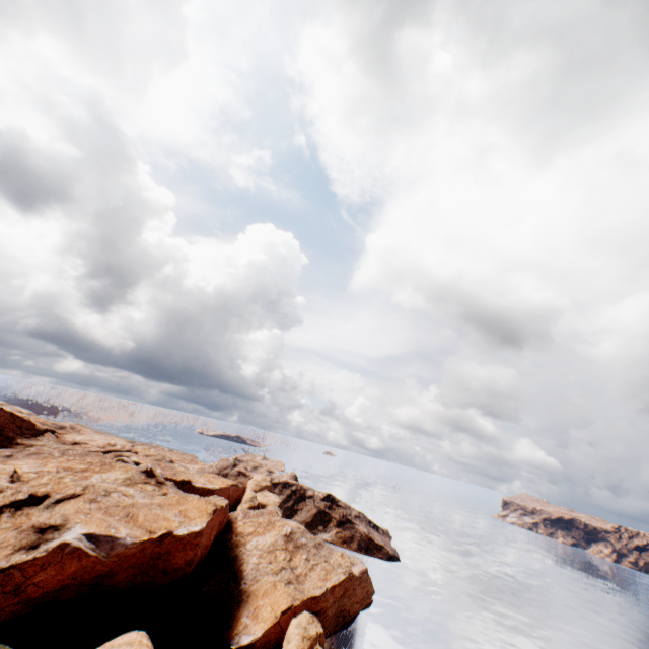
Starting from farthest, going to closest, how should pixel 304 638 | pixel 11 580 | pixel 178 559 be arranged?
pixel 178 559
pixel 304 638
pixel 11 580

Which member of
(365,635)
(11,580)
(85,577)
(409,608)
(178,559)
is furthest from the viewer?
(409,608)

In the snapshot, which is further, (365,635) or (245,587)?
(365,635)

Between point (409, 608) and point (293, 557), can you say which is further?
point (409, 608)

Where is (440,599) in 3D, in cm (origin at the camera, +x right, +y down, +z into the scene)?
(2246, 5327, 6278)

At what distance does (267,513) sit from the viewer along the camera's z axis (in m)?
62.0

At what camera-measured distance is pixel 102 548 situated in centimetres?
3048

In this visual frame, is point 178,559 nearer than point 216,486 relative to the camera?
Yes

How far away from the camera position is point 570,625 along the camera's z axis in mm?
65938

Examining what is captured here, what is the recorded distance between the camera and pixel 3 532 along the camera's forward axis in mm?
30234

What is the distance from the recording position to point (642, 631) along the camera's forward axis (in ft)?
237

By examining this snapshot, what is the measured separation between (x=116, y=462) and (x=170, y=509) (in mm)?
23953

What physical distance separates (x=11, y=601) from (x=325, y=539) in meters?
67.0

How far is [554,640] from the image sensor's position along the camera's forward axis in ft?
190

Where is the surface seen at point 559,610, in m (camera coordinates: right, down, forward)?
(52.04, 63.51, 71.94)

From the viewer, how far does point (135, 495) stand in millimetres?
45031

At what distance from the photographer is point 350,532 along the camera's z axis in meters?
79.8

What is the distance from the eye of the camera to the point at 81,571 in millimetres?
28641

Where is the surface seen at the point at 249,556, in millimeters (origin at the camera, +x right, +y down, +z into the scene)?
(-11635, 36172, 50656)

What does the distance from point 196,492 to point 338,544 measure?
120 feet

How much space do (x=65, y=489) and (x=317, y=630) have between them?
33487 mm

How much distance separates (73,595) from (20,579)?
6.90 metres

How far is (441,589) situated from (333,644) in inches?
1466
